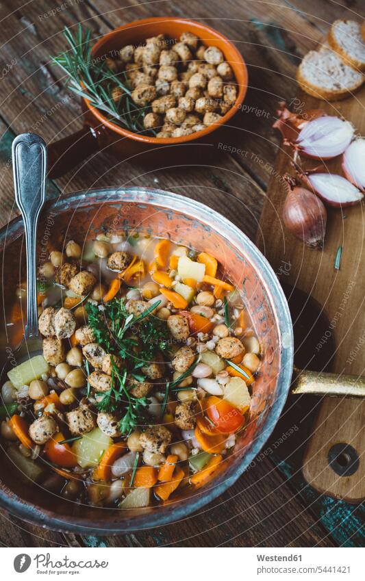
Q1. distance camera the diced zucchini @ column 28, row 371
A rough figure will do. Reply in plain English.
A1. Close to 531 millimeters.

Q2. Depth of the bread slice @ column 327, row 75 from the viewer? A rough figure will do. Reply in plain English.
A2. 622 millimeters, roughly.

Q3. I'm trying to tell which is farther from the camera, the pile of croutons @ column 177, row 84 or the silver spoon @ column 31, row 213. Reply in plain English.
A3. The pile of croutons is further away.

